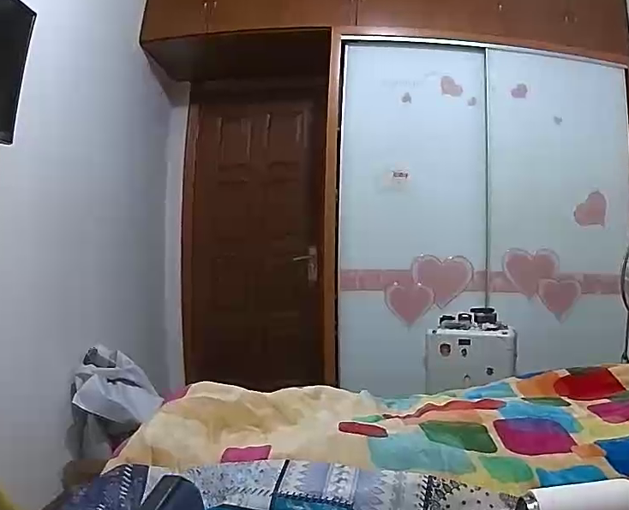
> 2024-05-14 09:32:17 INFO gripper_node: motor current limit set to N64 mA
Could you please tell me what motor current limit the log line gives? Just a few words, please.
N64 mA
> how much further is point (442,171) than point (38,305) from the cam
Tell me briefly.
The extra depth of point (442,171) over point (38,305) is 0.70 meters.
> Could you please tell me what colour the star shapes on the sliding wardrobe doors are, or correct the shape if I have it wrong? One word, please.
Hearts
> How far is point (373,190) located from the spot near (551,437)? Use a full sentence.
The vector from point (373,190) to the spot near (551,437) has a length of 1.63 meters.
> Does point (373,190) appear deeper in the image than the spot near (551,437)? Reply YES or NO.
YES
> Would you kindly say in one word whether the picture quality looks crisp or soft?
Soft
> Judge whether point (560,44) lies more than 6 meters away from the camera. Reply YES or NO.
NO
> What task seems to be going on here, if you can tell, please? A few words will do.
No clear task; just a bedroom view
